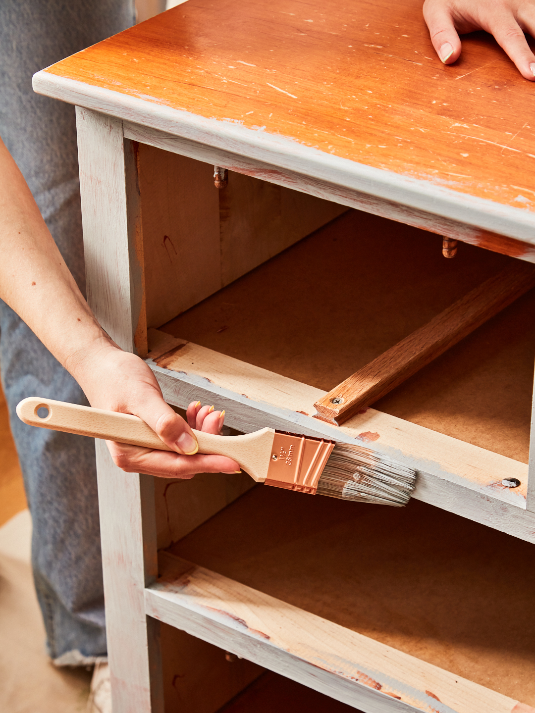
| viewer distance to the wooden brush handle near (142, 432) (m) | 0.87 |
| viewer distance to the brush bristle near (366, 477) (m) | 0.89 |
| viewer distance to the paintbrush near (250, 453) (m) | 0.87 |
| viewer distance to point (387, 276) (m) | 1.13 |
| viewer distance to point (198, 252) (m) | 1.05 |
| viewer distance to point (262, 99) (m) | 0.86 |
